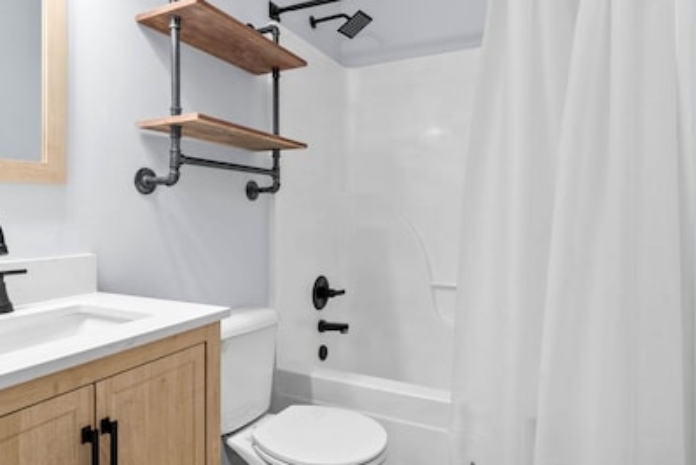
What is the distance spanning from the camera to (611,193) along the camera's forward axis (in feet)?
4.76

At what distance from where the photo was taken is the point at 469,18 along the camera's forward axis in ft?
7.74

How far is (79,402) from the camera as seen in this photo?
768 millimetres

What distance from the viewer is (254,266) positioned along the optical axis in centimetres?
192

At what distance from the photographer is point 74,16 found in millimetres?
1185

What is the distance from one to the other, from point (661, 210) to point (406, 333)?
1386 mm

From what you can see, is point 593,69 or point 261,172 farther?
point 261,172

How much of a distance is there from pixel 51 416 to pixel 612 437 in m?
1.48

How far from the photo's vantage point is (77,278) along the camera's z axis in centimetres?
119

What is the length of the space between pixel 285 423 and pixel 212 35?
1.28 metres

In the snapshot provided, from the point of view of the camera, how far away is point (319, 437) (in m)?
1.39

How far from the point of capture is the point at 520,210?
1584 millimetres

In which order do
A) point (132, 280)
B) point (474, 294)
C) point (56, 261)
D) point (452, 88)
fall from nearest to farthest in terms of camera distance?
1. point (56, 261)
2. point (132, 280)
3. point (474, 294)
4. point (452, 88)

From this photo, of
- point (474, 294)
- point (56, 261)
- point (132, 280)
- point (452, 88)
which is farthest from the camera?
point (452, 88)

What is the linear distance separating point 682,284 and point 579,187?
0.40 meters

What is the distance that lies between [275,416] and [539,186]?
1177mm

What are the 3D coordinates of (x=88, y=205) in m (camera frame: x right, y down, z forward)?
(-0.72, -0.08, 1.24)

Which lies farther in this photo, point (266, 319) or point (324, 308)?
point (324, 308)

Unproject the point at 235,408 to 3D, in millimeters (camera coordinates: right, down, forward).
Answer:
(-364, 556, 1485)

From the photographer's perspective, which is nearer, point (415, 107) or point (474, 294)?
point (474, 294)

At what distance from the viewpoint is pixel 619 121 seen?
56.7 inches

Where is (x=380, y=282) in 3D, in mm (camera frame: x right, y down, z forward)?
(172, 266, 2557)

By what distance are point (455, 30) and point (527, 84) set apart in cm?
98
